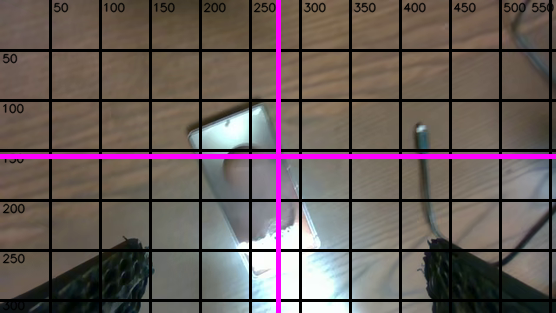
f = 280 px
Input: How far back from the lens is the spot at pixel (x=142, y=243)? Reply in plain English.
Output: About 27.1 centimeters from the camera.
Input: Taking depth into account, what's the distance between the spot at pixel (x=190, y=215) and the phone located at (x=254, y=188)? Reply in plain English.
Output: Estimated: 6.8 centimeters.
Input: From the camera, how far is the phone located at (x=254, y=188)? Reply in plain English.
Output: Depth: 28.8 centimeters.
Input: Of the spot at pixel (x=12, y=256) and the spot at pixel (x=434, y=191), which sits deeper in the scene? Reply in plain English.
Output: The more distant is the spot at pixel (x=434, y=191).
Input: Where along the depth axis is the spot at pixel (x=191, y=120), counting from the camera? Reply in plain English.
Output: 26.7 centimeters, roughly.
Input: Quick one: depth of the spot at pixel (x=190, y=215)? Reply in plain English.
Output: I'd estimate 27.8 centimeters.
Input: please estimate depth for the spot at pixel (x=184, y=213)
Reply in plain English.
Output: Roughly 27.6 centimeters.
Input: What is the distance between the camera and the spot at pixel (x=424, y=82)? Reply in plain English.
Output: The spot at pixel (x=424, y=82) sits about 31.6 centimeters away.
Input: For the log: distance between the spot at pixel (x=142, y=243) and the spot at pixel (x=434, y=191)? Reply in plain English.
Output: Just about 32.8 centimeters.
